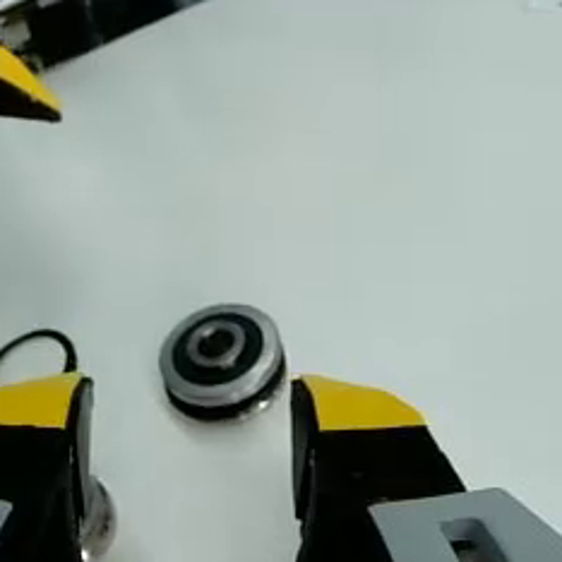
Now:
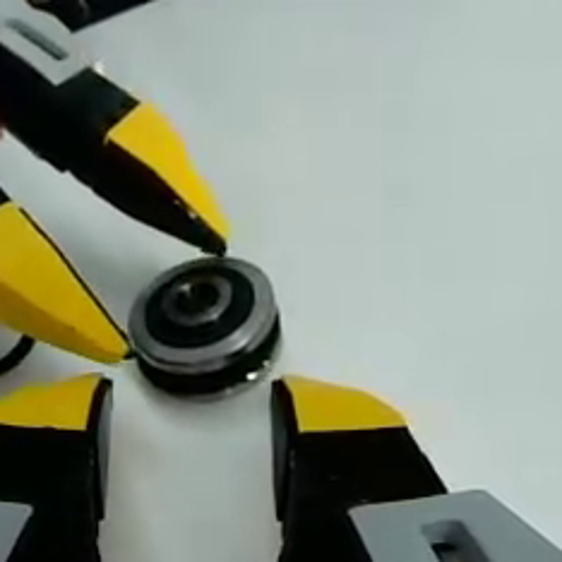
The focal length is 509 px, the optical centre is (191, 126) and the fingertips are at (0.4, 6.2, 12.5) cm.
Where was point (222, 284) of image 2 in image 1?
[236, 330]
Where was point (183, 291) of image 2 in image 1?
[204, 337]
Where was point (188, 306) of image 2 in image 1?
[208, 350]
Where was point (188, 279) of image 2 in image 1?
[208, 325]
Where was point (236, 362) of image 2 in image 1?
[250, 395]
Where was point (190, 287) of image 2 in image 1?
[210, 332]
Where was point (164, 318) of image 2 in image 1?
[188, 359]
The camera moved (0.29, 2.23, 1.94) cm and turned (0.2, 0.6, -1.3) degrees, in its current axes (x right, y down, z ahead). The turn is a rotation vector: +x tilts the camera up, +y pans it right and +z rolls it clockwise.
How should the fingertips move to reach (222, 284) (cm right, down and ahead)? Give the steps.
Same point in image 1: (236, 330)
Lens distortion: too large to triangulate
Depth ≈ 13.7 cm
Right of the camera ≈ 0.9 cm
Down from the camera ≈ 4.4 cm
Offset = (right, down, depth) - fingertips = (0.9, 4.4, 13.7) - (0.4, 6.2, 12.5) = (0.5, -1.8, 1.2) cm
Is that point where the fingertips would close? maybe
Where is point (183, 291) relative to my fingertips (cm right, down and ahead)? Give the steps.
Same point in image 1: (204, 337)
Lens distortion: too large to triangulate
Depth ≈ 13.9 cm
Right of the camera ≈ -0.2 cm
Down from the camera ≈ 4.7 cm
Offset = (right, down, depth) - fingertips = (-0.2, 4.7, 13.9) - (0.4, 6.2, 12.5) = (-0.6, -1.5, 1.4) cm
Is that point where the fingertips would close? maybe
